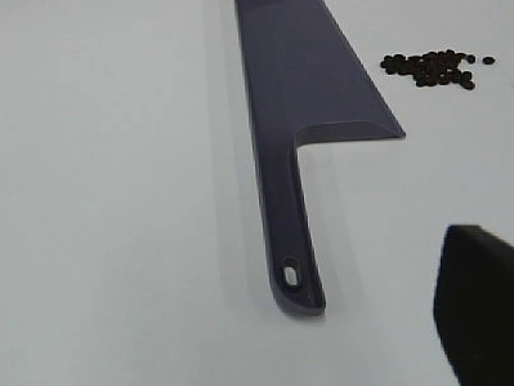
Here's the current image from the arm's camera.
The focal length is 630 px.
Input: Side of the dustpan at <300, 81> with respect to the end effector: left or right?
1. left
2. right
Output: 2
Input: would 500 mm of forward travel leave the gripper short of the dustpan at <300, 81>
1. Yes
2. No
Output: 2
